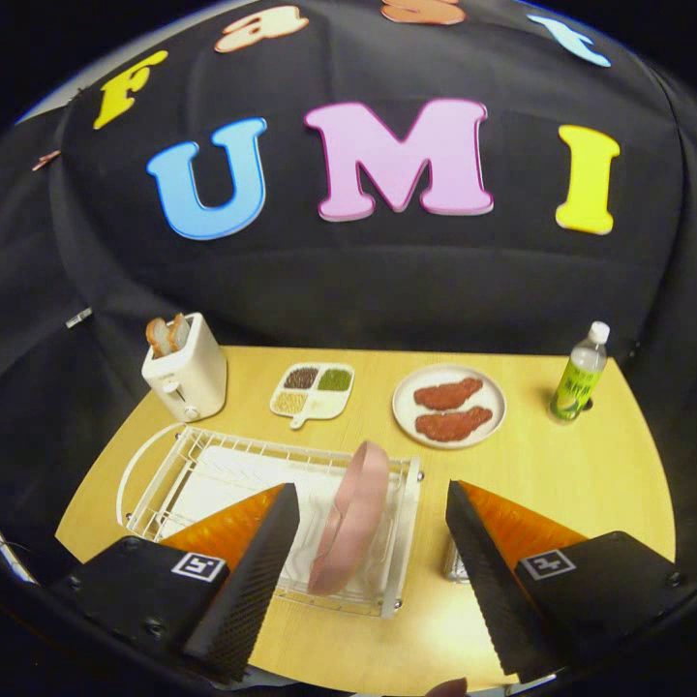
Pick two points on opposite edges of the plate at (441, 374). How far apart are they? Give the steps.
Physical span: about 20.4 cm
Edge pixels: (392, 406), (505, 406)
Apparent span = 505 - 392 = 113 px
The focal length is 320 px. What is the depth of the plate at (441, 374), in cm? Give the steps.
Depth = focal length * physical span / apparent span = 320 * 20.4 / 113 = 57.8 cm
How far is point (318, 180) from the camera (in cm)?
51.5
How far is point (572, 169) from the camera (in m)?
0.435
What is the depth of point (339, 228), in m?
0.587
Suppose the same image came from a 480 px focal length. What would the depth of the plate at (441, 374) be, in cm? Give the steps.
Depth = focal length * physical span / apparent span = 480 * 20.4 / 113 = 86.7 cm
